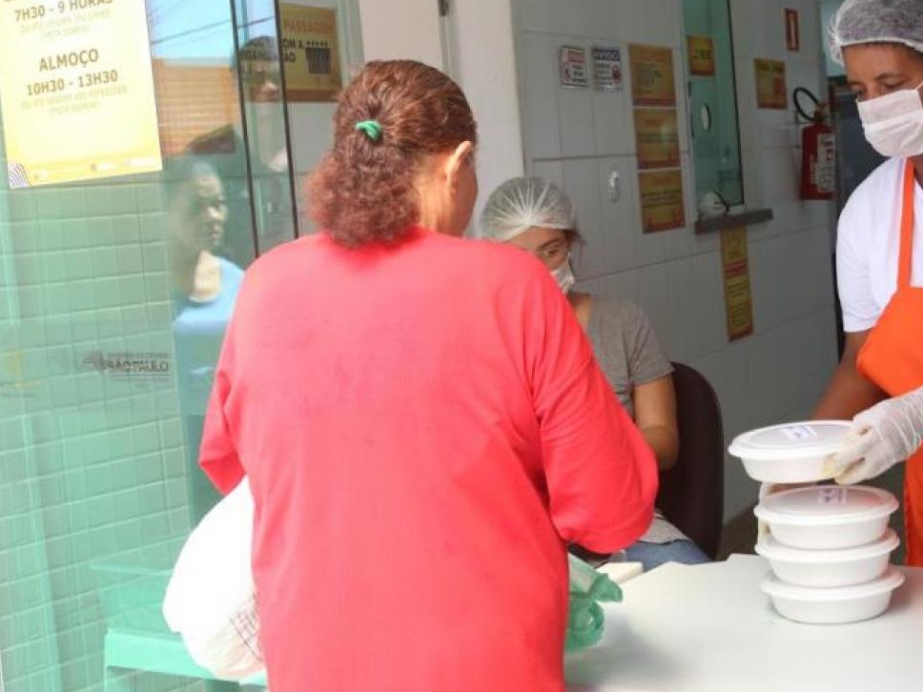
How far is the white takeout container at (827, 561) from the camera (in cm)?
182.1
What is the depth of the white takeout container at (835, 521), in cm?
182.0
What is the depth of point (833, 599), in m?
1.829
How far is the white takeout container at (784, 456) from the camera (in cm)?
179.8
